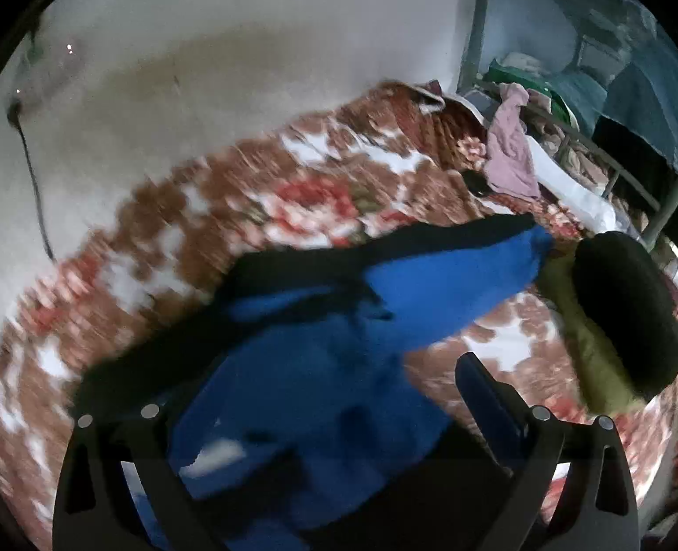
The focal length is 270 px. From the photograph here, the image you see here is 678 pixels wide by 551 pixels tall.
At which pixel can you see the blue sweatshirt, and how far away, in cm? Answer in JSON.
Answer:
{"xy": [341, 360], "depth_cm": 31.8}

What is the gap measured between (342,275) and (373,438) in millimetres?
240

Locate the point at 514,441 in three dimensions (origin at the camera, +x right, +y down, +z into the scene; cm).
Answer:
(5.2, 4.9, 5.6)

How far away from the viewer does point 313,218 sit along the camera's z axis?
0.50m

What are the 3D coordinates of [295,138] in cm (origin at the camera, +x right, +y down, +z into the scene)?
(-9.8, -30.1, 53.5)

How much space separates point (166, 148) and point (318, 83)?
0.38 meters

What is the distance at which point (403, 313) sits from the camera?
37.0 centimetres

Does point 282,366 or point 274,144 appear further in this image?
point 274,144

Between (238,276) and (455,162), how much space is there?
23.12 inches

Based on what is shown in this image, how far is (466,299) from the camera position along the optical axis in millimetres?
396

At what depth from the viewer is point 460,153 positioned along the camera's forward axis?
2.087 ft

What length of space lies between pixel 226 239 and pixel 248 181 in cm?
13.2

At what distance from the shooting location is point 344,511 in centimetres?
21.8

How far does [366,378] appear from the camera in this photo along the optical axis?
307mm

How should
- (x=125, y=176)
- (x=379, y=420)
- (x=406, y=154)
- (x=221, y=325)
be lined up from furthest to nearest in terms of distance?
(x=406, y=154), (x=125, y=176), (x=221, y=325), (x=379, y=420)

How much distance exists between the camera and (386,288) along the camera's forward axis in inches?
15.40

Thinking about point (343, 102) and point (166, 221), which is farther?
point (343, 102)

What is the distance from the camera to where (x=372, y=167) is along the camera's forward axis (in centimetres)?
56.7
